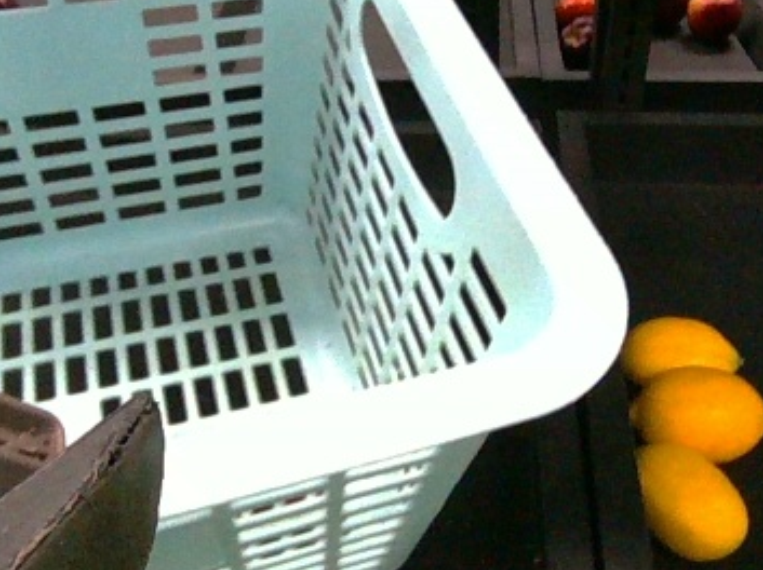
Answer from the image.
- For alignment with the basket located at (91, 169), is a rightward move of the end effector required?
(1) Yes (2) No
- 2
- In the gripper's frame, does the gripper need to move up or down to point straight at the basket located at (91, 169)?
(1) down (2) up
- 1
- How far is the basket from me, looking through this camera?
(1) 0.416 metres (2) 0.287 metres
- 1
